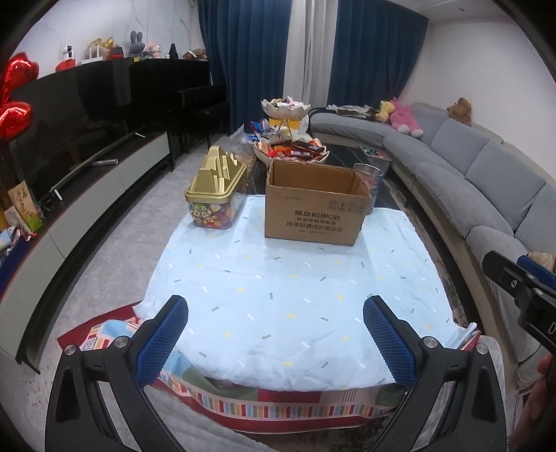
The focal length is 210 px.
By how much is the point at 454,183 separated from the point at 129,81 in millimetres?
2492

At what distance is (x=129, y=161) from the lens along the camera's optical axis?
112.7cm

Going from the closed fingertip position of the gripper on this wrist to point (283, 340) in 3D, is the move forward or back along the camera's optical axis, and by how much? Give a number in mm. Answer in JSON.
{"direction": "forward", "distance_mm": 209}

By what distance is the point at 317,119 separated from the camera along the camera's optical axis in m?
1.887

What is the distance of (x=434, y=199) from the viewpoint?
100.9 cm

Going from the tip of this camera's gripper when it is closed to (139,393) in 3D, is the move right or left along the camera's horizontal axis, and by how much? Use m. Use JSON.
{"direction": "left", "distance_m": 0.041}

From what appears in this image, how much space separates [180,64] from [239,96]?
3.168 ft

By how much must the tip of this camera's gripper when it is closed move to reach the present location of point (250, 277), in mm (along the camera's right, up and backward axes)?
(-53, -52, -310)

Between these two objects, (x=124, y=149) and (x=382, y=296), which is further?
(x=124, y=149)

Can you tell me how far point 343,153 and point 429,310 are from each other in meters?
0.943

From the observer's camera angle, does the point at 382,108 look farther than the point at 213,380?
Yes

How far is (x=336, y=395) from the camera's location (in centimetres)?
35.5

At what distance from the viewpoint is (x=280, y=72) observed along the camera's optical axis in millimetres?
2076

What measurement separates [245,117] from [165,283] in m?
2.681

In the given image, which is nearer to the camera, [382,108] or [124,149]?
[124,149]

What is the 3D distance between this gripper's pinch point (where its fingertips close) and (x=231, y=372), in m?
0.256

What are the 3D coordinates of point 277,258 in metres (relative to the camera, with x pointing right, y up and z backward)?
(0.004, -0.050, -0.488)

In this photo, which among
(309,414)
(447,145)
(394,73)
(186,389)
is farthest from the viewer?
(394,73)

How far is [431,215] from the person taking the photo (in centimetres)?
109.5

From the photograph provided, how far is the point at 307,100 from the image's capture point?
89.74 inches

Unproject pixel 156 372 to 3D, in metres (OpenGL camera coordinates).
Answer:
(-0.050, -0.058, -0.067)

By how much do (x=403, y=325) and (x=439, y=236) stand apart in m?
1.469

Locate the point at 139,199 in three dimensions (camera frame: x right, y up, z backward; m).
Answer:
(-1.044, 0.281, -1.388)

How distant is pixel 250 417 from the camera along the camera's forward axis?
0.986ft

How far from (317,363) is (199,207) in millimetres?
440

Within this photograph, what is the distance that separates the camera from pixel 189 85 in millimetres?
1858

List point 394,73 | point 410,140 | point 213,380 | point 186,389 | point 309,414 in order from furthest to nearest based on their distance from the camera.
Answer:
1. point 394,73
2. point 410,140
3. point 309,414
4. point 213,380
5. point 186,389
